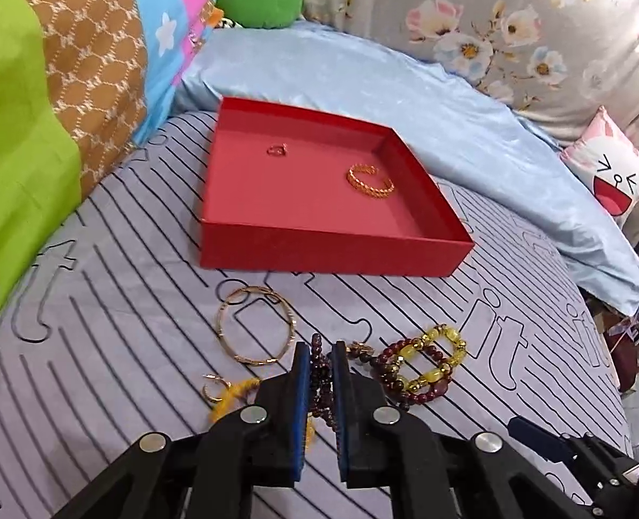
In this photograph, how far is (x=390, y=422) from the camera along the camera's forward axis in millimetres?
71

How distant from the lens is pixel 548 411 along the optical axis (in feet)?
0.79

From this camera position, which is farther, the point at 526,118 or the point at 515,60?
the point at 526,118

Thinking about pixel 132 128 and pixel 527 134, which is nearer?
pixel 132 128

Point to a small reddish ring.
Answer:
[276, 150]

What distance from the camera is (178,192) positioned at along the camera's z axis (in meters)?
0.29

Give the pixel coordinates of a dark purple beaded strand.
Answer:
(320, 389)

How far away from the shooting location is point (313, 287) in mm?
266

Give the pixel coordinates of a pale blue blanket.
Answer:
(427, 94)

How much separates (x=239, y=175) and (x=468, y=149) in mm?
433

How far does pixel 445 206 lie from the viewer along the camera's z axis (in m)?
0.33

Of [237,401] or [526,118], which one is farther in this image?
[526,118]

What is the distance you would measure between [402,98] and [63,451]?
2.450 feet

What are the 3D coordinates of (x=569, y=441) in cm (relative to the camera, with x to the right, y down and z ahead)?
(17.5, 12.6, 15.5)

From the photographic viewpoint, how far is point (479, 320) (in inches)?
11.65

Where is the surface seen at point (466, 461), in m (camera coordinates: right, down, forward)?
(0.034, 0.047, 0.061)

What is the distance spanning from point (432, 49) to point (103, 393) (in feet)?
4.29

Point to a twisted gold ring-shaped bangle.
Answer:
(369, 180)

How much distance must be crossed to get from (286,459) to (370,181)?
0.38 meters

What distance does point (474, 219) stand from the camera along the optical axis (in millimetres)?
431

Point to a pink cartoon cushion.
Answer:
(610, 175)

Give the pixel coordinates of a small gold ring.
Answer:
(214, 389)

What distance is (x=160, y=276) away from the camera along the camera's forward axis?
0.747 ft
